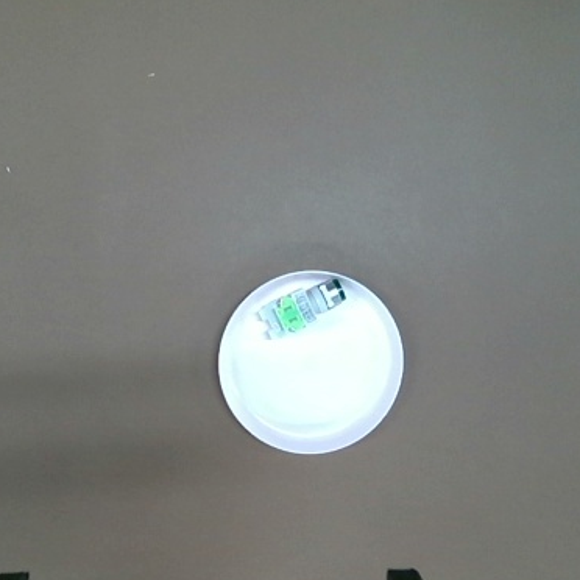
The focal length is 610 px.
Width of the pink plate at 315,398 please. The real-world width of the pink plate at 315,398 is close to 0.187 m.
